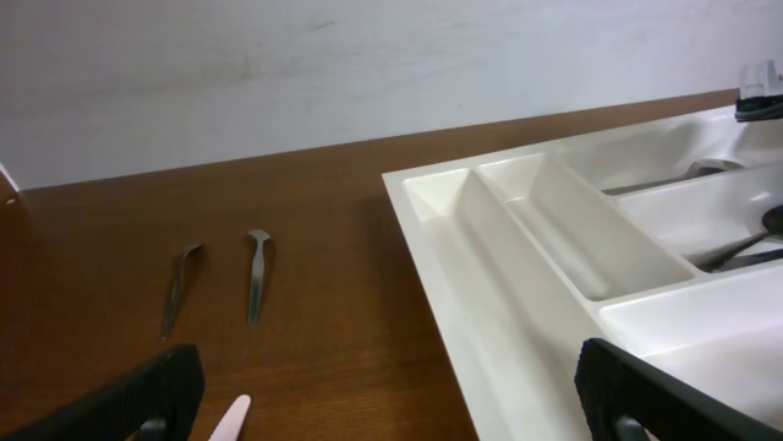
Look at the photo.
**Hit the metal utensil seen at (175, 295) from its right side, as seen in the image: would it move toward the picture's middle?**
no

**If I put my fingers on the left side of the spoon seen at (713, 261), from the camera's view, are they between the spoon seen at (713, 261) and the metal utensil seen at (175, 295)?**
yes

